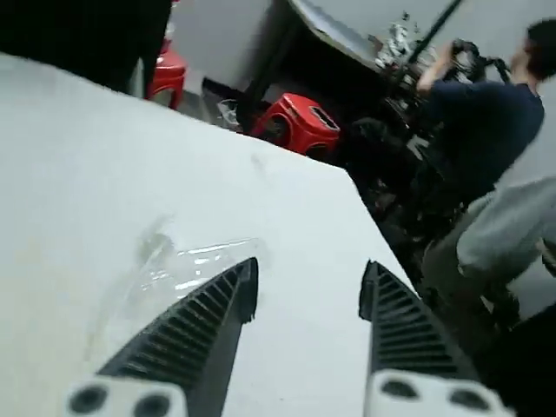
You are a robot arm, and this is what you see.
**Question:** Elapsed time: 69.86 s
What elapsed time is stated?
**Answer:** The stated elapsed time is 69.86 s.

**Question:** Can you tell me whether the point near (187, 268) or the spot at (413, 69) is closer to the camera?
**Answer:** point near (187, 268)

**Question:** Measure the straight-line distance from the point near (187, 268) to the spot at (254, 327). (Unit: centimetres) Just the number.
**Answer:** 7.5

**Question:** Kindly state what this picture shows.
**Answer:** The picture shows a tilted view from behind a gripper's two fingers towards a white table with a transparent item on it, with a person and red stools in the background.

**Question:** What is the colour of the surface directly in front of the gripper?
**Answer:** Plain white

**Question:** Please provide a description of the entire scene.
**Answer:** Two dark, ridged gripper fingers extend over a white tabletop on which a clear, transparent object rests. Beyond the table, red stools stand on the floor, and a person with dark hair and a dark shirt is at the right among dark equipment. The view is tilted and somewhat blurred.

